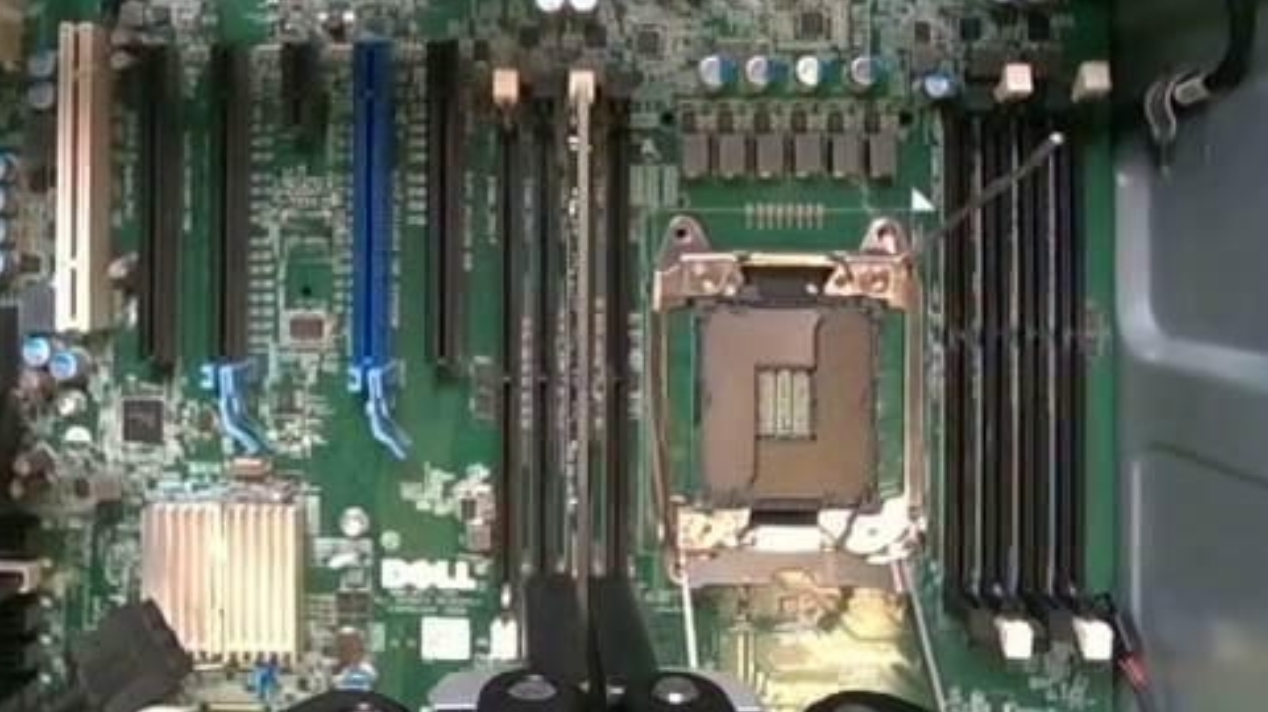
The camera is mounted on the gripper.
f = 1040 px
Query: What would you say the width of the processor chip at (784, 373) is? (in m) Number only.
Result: 0.048
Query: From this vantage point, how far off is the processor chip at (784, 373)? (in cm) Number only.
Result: 29.0
